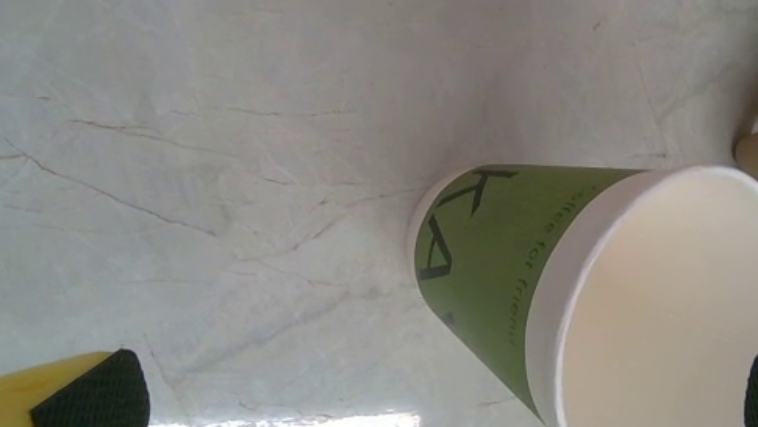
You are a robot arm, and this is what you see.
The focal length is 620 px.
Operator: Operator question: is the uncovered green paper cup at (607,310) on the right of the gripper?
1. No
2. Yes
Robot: 2
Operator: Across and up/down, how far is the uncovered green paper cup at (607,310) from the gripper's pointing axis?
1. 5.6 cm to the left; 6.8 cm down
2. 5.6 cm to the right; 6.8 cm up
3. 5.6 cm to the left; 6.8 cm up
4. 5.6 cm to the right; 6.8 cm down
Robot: 4
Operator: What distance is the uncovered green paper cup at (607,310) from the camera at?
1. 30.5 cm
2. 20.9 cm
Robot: 2
